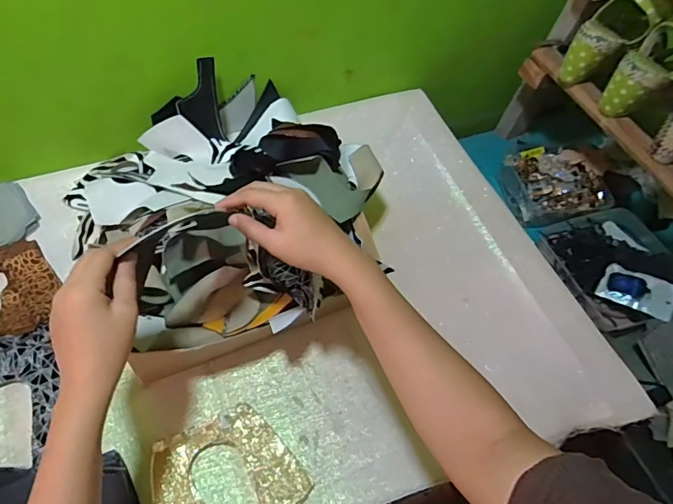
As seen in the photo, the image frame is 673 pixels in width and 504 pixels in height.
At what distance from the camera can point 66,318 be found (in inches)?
12.94

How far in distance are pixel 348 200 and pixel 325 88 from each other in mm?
290

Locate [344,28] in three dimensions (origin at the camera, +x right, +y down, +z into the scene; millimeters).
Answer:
(9, -352, 722)

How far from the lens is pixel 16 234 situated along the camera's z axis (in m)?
0.63

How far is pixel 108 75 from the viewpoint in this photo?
60.9 centimetres

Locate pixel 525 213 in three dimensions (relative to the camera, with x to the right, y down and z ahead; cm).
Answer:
(34.2, -7.4, 91.9)

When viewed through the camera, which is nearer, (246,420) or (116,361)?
(116,361)

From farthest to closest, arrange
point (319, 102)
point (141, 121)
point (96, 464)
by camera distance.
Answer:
point (319, 102) → point (141, 121) → point (96, 464)

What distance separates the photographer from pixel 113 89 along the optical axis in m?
0.63

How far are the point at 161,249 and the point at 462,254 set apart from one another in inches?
16.78

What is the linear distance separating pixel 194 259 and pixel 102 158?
308mm

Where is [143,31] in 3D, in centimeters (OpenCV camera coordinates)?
(-25.8, -29.4, 58.0)

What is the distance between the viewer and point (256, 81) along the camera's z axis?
2.380 feet

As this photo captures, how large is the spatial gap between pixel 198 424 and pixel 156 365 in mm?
93

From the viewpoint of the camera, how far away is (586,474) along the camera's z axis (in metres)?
0.33

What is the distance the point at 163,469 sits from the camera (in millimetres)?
526

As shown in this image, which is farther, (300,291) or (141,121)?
(141,121)

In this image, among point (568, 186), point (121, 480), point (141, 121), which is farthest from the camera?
point (568, 186)

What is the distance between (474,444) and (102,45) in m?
0.62

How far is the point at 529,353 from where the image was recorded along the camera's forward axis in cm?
66.8

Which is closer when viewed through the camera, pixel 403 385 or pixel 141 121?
pixel 403 385

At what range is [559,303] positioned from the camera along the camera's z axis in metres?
0.70

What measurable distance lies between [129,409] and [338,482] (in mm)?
264
